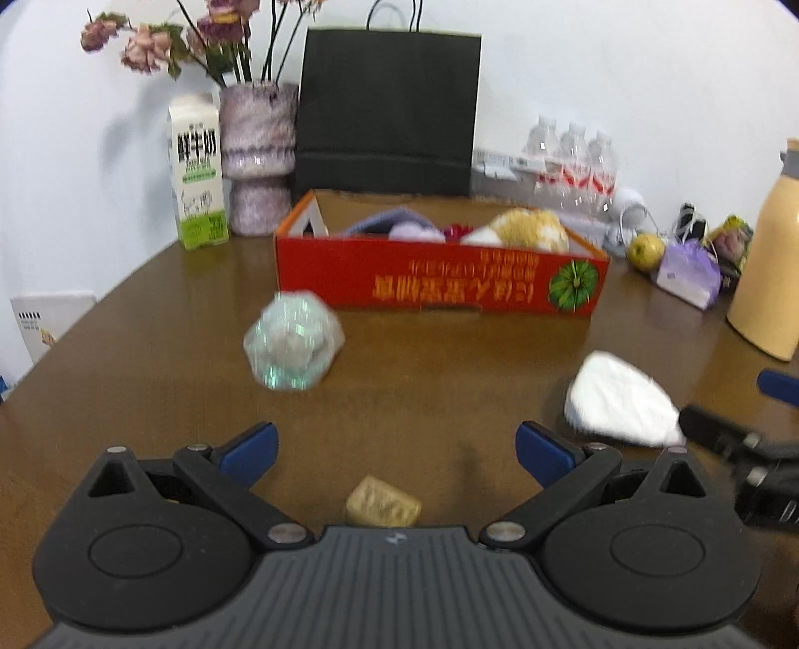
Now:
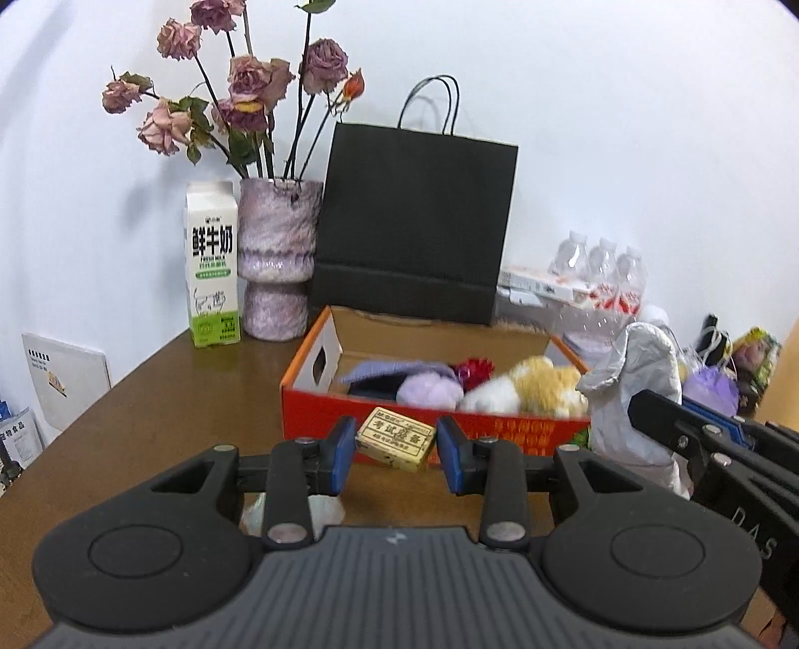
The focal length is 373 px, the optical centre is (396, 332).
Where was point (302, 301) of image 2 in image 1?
[286, 194]
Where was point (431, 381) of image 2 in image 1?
[417, 229]
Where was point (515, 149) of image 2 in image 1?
[478, 39]
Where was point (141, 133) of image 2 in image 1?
[124, 56]
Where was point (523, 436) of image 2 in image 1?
[509, 268]
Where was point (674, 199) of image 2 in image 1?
[640, 92]
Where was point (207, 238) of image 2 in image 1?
[192, 143]
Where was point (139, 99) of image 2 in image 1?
[115, 35]
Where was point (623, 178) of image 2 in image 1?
[588, 71]
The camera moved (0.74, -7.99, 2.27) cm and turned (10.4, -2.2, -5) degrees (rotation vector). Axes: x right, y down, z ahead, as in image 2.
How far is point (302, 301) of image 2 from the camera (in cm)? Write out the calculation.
In image 1: (286, 194)
Lens distortion: too large to triangulate
Depth by eye ≈ 55.2 cm
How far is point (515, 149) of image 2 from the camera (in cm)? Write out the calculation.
In image 1: (478, 39)
Lens distortion: too large to triangulate
Depth by eye ≈ 43.1 cm
